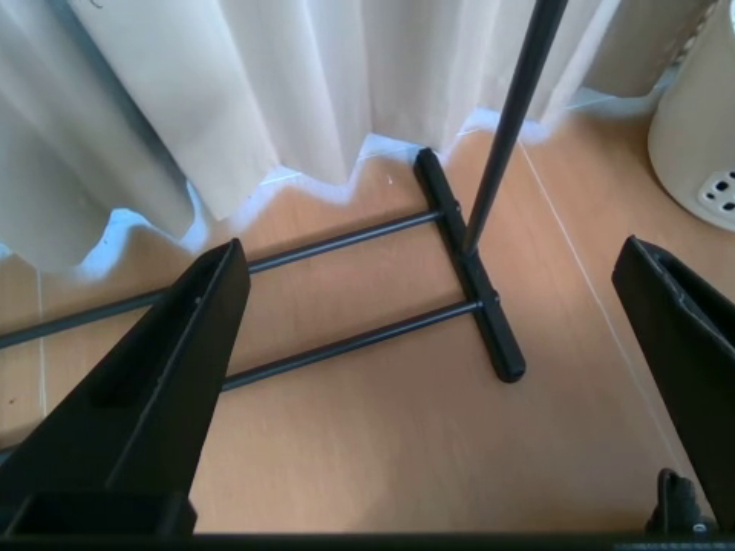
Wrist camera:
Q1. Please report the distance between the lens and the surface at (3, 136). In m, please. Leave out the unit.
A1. 0.601

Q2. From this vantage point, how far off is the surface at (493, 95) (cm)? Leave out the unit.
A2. 84.9

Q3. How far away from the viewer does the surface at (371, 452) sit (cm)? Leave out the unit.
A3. 69.6

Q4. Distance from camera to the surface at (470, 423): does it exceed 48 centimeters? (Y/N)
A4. Y

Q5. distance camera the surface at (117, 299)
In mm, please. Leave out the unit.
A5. 800

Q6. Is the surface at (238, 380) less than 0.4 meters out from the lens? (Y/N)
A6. N

